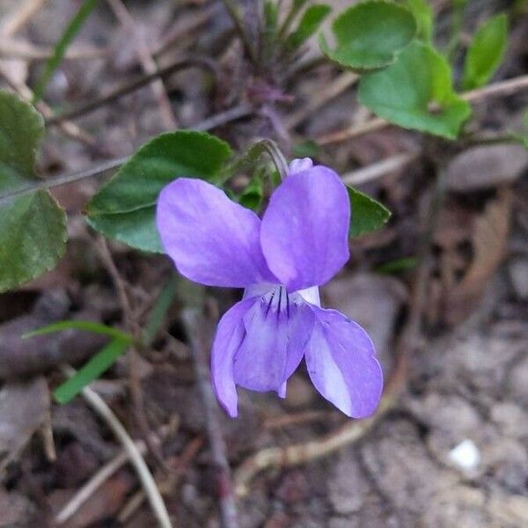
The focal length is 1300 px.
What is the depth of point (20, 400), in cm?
12.4
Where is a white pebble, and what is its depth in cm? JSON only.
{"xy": [465, 455], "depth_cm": 13.1}
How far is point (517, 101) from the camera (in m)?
0.155
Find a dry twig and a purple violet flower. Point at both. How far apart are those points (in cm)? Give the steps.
Dry twig: pixel (391, 387), depth ≈ 13.6 cm
Purple violet flower: pixel (275, 285), depth ≈ 10.3 cm
Difference across the image ≈ 1.7 cm
Depth difference = 13.6 - 10.3 = 3.3 cm
Straight-line distance = sqrt(difference across the image^2 + depth difference^2) = sqrt(1.7^2 + 3.3^2) = 3.7 cm
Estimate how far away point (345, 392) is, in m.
0.102
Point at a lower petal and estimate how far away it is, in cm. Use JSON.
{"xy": [227, 354], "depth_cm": 10.1}
